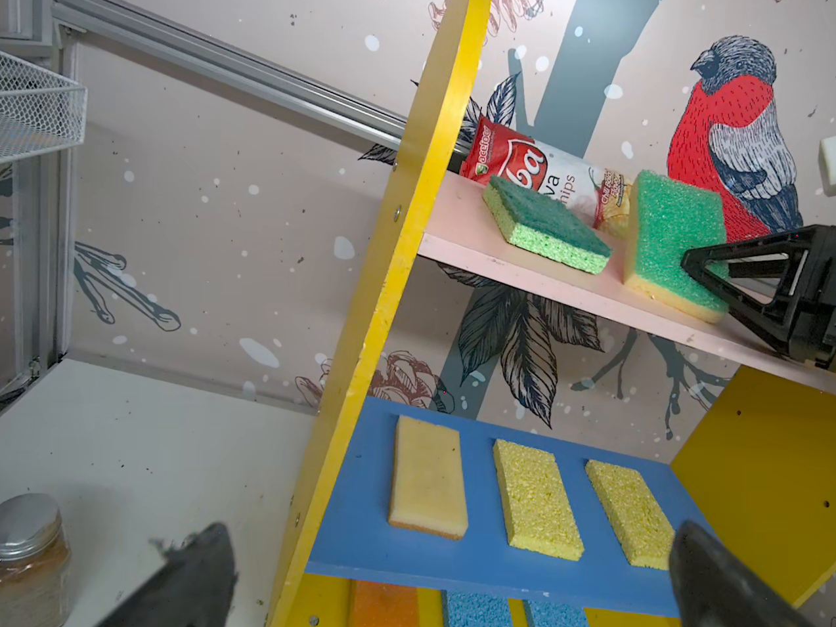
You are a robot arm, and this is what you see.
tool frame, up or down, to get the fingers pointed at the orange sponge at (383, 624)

down

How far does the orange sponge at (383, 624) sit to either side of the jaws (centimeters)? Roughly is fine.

6 centimeters to the left

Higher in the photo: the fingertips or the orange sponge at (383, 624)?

the fingertips

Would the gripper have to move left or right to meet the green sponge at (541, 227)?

right

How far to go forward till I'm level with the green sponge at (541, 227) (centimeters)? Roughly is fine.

21 centimeters

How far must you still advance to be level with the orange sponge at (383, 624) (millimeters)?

189 millimeters

